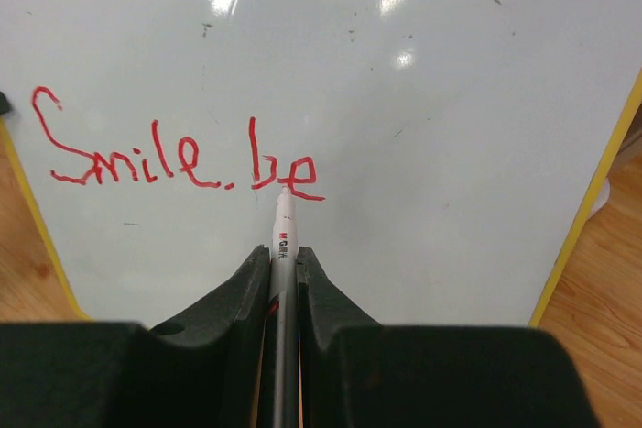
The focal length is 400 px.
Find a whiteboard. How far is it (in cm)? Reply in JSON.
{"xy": [434, 98], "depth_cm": 19.8}
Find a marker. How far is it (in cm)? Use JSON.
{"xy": [278, 400], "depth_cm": 9.3}
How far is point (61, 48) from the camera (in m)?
0.204
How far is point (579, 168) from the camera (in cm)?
21.0
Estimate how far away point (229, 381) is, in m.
0.064
